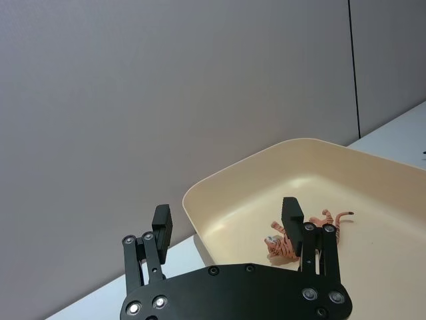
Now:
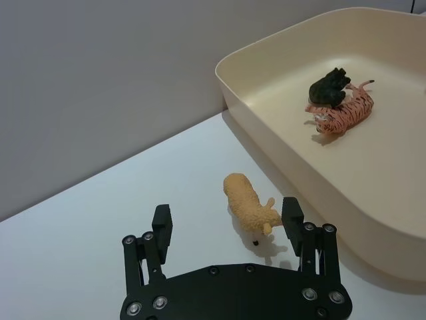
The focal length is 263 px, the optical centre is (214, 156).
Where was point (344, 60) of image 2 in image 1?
[305, 179]
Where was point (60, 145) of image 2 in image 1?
[18, 287]
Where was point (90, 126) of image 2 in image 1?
[55, 263]
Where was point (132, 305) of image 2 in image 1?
on the gripper
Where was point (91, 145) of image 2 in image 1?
[54, 282]
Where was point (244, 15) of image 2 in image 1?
[207, 150]
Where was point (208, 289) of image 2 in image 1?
on the gripper
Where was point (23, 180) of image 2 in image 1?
out of view
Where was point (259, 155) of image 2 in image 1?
hidden
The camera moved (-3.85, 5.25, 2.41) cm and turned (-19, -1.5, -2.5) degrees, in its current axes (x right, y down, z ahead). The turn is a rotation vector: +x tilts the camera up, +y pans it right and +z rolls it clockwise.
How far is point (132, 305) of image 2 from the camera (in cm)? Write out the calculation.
In image 1: it moves with the camera, so can't triangulate
Depth ~ 10.8 cm
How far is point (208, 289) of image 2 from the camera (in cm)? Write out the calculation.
In image 1: it moves with the camera, so can't triangulate
Depth ~ 11.2 cm
